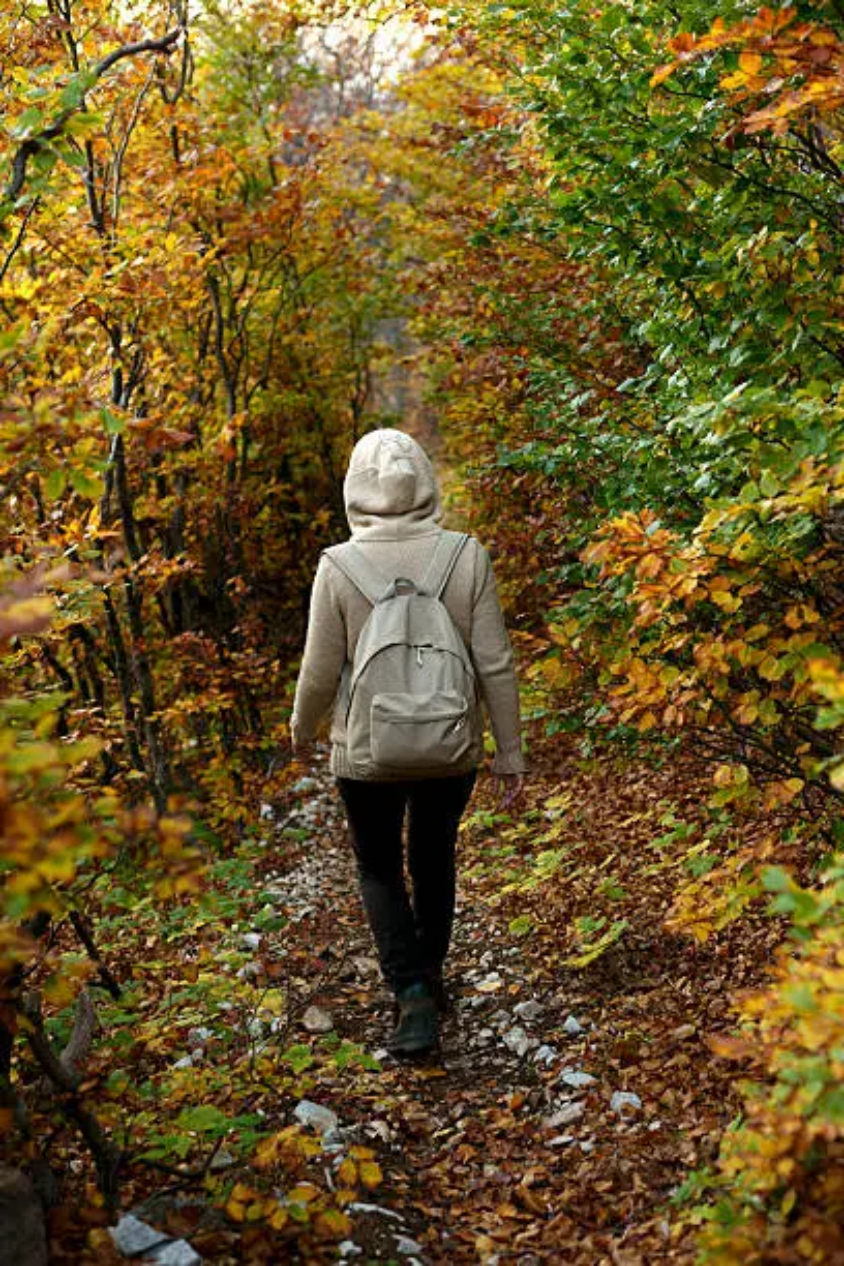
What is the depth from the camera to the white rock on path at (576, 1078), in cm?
378.3
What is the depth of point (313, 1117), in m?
3.488
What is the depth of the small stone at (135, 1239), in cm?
263.5
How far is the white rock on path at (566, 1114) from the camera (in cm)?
357.1
